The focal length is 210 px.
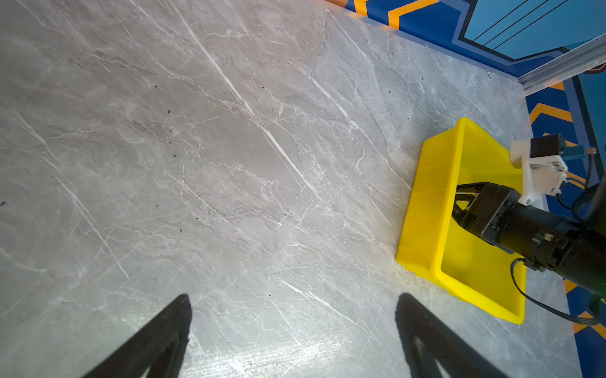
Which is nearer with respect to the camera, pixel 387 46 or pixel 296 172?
pixel 296 172

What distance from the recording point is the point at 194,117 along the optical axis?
0.27 meters

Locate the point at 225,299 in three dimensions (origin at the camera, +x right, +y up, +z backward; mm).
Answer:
(-82, -123, -244)

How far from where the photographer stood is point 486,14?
0.43 metres

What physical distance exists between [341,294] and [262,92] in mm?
289

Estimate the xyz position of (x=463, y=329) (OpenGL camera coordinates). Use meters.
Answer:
(0.281, -0.226, -0.357)

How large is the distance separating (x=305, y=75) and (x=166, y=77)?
0.635 ft

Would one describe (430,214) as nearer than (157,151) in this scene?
No

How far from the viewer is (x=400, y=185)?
1.190 ft

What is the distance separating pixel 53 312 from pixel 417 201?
0.45m

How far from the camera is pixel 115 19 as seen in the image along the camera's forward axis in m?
0.26

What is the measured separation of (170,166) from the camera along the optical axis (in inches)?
9.80

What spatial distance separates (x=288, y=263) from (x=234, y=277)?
68 millimetres

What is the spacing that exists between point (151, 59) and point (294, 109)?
0.618 feet

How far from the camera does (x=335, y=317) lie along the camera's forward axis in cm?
28.5

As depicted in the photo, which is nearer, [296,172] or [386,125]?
[296,172]

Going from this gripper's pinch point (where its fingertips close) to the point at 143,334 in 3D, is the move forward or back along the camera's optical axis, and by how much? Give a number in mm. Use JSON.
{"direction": "back", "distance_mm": 25}

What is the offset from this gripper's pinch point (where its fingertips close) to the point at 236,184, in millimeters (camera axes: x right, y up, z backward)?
(-75, 52, -177)

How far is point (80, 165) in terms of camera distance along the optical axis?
221 millimetres

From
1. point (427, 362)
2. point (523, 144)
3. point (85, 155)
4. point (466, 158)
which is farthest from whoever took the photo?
point (466, 158)

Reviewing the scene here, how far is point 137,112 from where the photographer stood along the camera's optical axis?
0.809ft

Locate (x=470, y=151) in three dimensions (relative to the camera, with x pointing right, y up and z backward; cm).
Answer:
(30.9, 5.6, -37.5)

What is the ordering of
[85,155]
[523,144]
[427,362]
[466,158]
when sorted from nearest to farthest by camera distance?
[427,362]
[85,155]
[523,144]
[466,158]

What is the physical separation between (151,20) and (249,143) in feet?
0.62

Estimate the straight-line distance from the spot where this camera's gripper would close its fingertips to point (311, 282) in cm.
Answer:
20.2

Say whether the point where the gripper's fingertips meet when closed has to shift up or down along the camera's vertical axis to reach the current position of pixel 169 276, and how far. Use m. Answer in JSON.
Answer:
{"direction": "down", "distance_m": 0.041}

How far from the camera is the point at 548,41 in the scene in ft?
1.63
